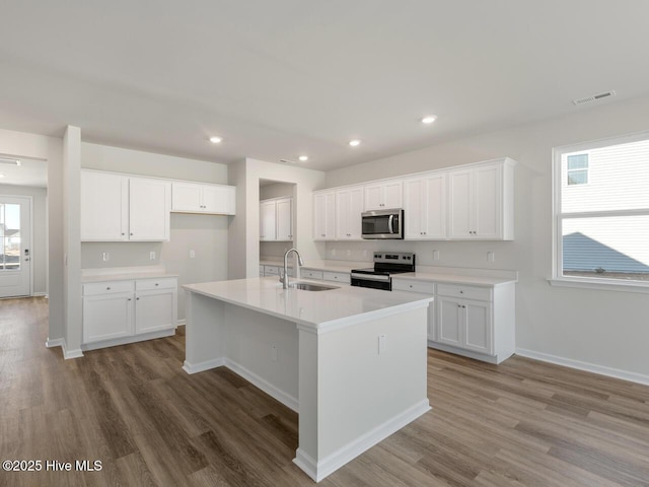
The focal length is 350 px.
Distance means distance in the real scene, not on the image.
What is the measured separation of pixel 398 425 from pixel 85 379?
115 inches

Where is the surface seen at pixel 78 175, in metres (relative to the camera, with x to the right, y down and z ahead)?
(-2.82, -0.78, 4.00)

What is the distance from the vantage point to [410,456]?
216cm

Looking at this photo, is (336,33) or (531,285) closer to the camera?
(336,33)

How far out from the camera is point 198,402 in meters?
2.86

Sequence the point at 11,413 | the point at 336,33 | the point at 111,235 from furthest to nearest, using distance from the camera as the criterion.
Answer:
1. the point at 111,235
2. the point at 11,413
3. the point at 336,33

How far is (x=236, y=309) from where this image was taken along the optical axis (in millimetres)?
3455

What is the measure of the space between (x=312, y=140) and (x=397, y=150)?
4.31 feet

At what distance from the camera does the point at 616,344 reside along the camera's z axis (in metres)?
3.37

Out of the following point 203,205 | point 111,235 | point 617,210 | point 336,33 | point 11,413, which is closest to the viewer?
point 336,33

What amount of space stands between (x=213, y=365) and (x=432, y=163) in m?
3.77

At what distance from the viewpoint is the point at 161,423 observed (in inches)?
99.5

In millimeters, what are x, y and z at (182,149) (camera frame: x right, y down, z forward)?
(-2009, -1323, 4918)

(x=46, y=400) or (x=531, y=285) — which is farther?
(x=531, y=285)

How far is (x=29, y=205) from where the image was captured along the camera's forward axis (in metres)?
7.84

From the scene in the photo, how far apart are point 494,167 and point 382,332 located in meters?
2.57

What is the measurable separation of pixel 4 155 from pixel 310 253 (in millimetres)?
4319

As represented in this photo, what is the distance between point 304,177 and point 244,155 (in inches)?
51.5

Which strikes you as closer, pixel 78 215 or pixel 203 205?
pixel 78 215

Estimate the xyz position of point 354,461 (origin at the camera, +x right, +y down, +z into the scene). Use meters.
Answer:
(0.18, 1.32, 2.11)

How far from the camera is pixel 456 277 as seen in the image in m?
4.24

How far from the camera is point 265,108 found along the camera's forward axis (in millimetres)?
3445

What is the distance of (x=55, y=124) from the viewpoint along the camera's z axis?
3.82 m
